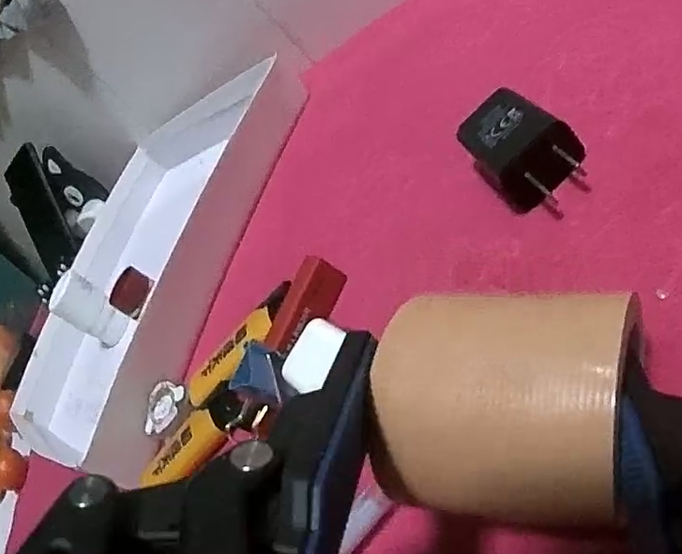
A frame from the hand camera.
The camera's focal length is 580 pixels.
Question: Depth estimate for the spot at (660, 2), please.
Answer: 187 millimetres.

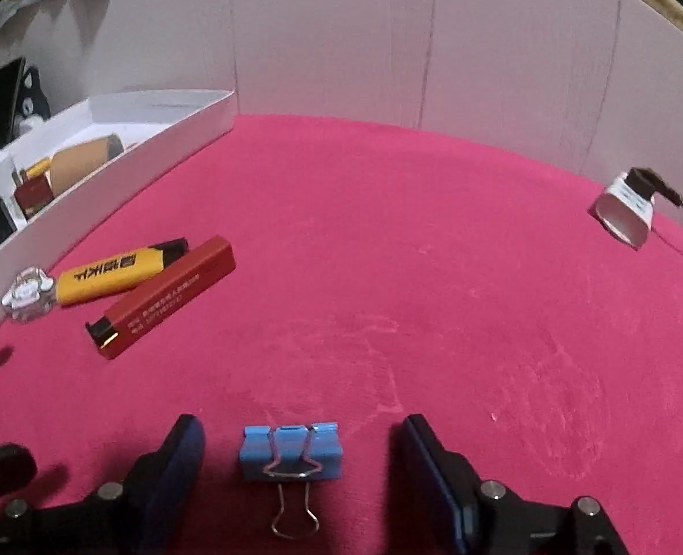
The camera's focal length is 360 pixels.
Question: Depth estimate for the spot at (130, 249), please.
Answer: 187 millimetres.

